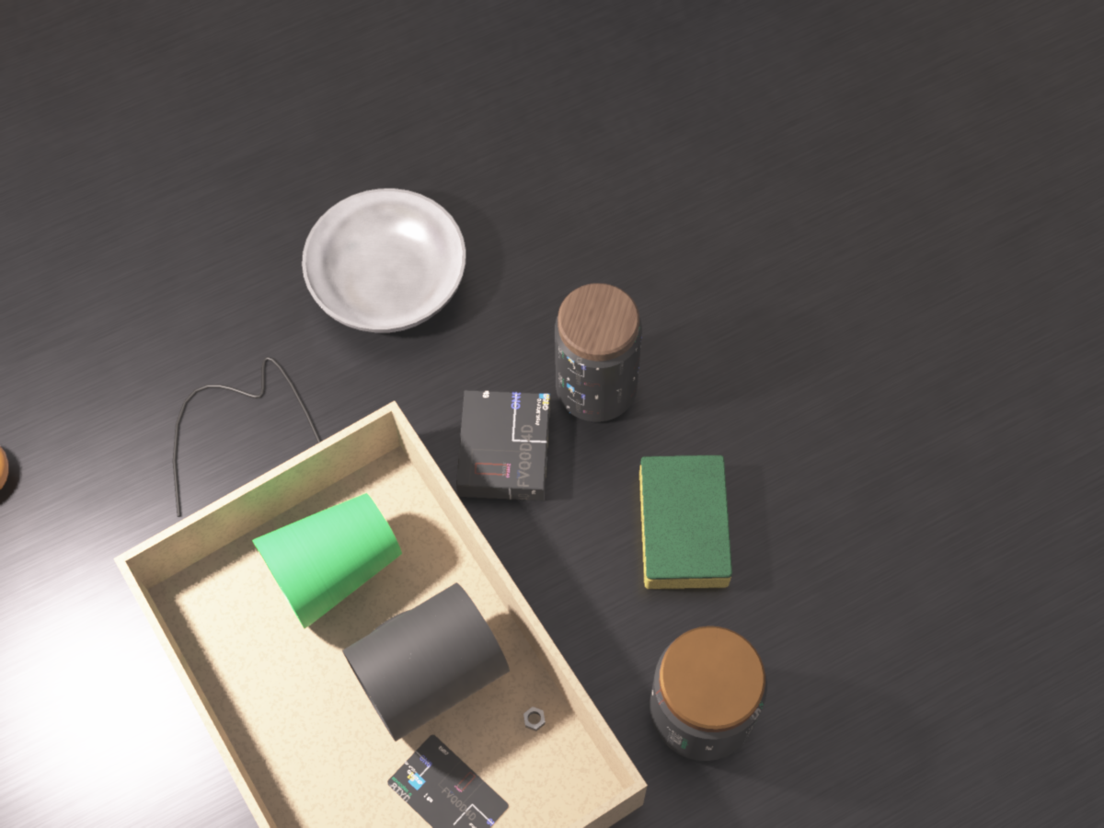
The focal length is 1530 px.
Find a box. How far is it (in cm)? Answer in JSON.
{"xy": [503, 445], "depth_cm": 131.9}
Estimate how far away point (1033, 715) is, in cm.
124.1
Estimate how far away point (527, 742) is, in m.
1.233
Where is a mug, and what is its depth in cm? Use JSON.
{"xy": [426, 661], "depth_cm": 116.9}
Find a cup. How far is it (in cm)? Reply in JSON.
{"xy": [328, 556], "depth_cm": 122.3}
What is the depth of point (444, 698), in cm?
118.1
